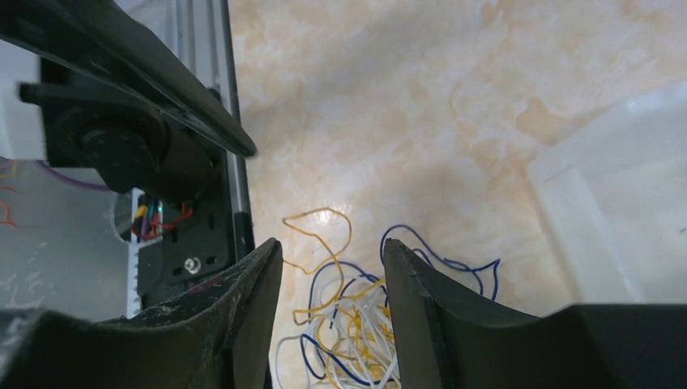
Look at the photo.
Relative to the camera, the point at (216,124) sits at a depth of 113 millimetres.
The z-distance from the camera to the point at (476,38) is 296 millimetres.
The distance of the point at (648,18) from the point at (476,38) is about 117 millimetres.
The range from the camera to the point at (360,23) is 345 millimetres.
Depth comparison of the point at (395,204) and the point at (125,227): the farther is the point at (125,227).
